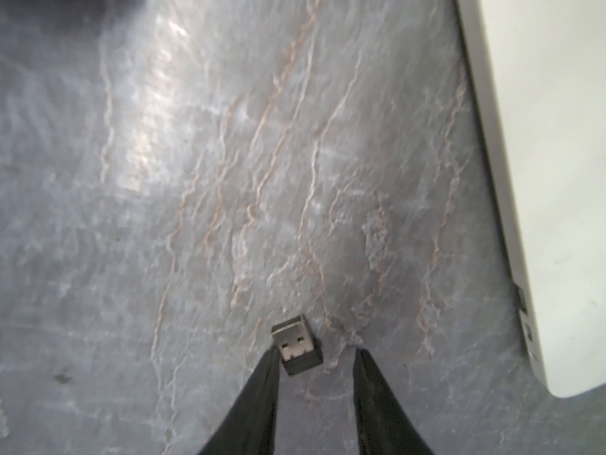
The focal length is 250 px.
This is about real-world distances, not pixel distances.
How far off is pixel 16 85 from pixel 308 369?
11.7 cm

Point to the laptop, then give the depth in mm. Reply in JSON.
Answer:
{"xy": [597, 177], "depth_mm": 68}

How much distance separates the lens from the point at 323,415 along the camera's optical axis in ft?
0.37

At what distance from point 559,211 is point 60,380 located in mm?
175

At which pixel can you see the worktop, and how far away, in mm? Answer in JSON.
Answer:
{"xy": [185, 196], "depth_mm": 78}

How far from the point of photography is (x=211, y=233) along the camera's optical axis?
82 mm

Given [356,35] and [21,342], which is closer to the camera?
[356,35]

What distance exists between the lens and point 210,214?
0.263 ft

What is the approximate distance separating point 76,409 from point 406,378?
0.430ft

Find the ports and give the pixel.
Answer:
[523,303]

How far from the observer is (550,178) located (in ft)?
0.22

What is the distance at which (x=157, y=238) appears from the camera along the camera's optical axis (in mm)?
82

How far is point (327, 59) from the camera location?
0.07 meters

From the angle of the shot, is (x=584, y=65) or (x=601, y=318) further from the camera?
(x=601, y=318)

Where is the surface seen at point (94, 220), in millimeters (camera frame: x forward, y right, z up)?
(79, -62, 2)

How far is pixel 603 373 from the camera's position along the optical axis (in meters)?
0.10

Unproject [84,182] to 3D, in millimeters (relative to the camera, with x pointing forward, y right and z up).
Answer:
(75, -62, 12)

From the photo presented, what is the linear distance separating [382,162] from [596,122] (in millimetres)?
56

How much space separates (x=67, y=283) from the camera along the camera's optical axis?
0.09 metres

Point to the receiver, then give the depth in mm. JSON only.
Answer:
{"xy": [296, 345], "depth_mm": 95}
